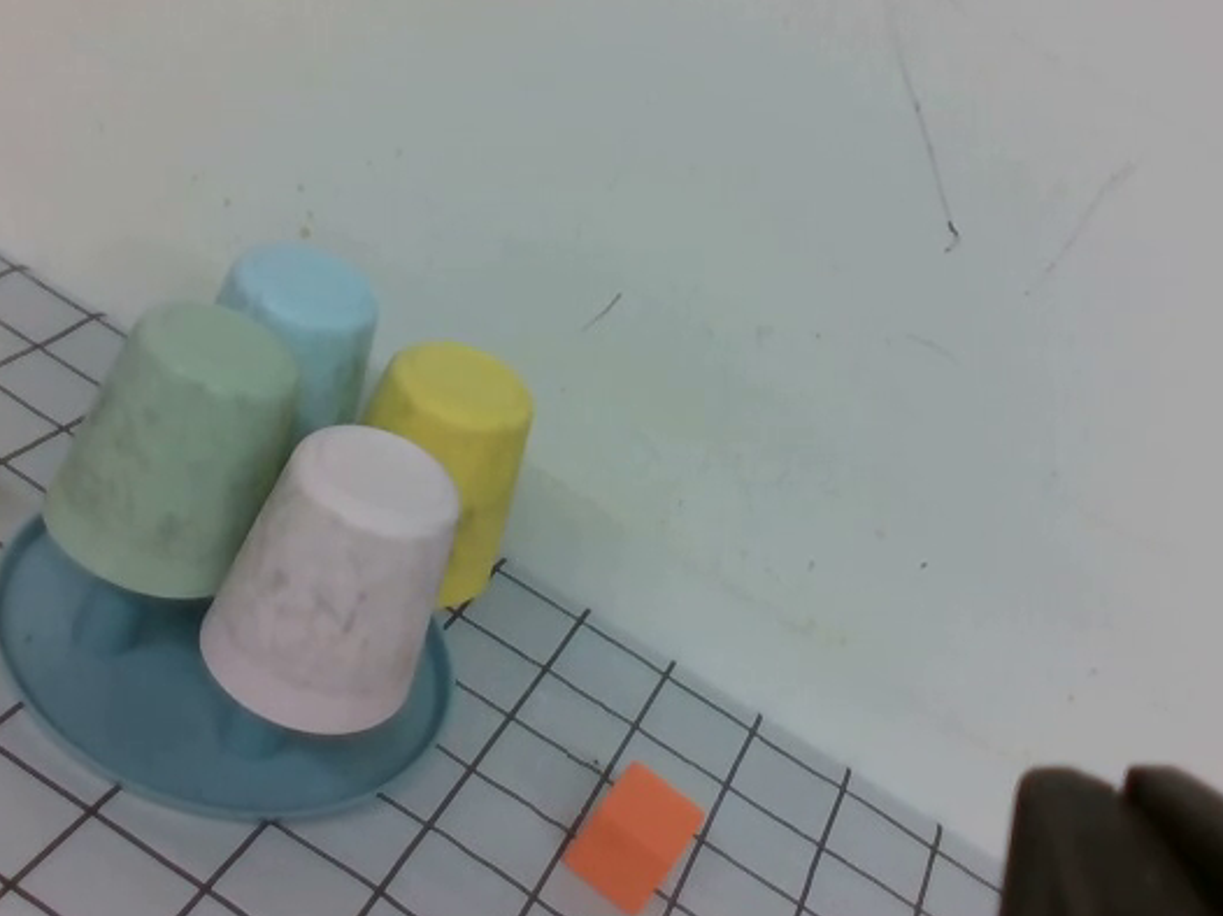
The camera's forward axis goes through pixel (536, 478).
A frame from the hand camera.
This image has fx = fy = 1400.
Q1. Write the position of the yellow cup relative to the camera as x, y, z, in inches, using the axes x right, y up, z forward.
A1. (-1.2, 1.1, 17.7)

